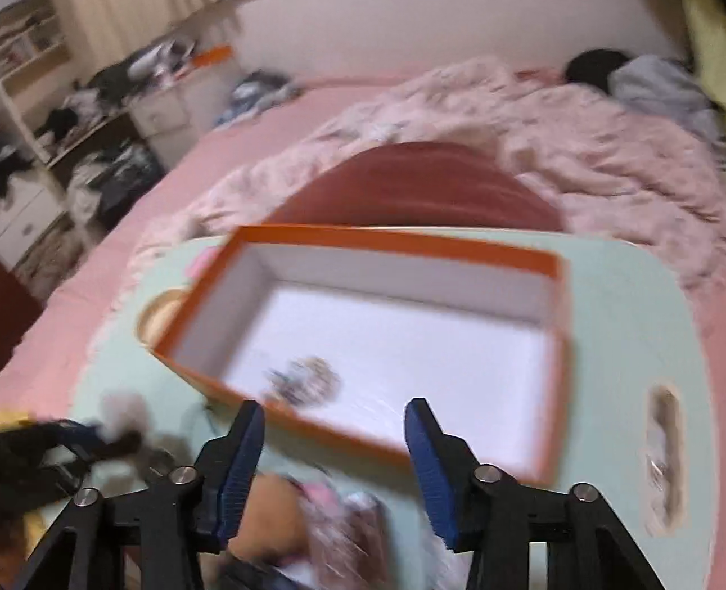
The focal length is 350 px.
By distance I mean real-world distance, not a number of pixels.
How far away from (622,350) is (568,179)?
0.451 meters

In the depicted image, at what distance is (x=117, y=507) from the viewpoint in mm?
56

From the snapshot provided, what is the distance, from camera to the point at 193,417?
0.237 metres

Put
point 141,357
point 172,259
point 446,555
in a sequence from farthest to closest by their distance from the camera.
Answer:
1. point 172,259
2. point 141,357
3. point 446,555

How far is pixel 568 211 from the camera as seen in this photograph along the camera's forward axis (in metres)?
0.495

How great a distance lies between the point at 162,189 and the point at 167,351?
1037mm

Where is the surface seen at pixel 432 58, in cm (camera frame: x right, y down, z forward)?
(27.7, -89.0, 106.8)

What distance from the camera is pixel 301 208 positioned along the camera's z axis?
0.374 metres

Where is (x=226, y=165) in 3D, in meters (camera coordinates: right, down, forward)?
(-0.411, -0.407, 0.958)

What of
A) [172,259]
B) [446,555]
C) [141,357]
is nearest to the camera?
[446,555]

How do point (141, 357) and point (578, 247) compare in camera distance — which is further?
point (141, 357)

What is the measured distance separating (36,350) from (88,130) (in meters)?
1.511

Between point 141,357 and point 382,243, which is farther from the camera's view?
point 141,357

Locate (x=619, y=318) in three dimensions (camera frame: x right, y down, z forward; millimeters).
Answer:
(197, 14, 211)

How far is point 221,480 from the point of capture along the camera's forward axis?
0.223 ft

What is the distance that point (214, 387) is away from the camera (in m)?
0.193

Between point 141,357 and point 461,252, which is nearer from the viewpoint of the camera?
point 461,252

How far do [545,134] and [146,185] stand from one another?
1683 millimetres

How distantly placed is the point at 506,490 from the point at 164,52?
1780 millimetres

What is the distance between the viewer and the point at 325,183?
1.240ft

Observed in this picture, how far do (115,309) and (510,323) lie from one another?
464 mm

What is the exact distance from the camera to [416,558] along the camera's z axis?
0.484 ft

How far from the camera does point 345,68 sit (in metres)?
1.223
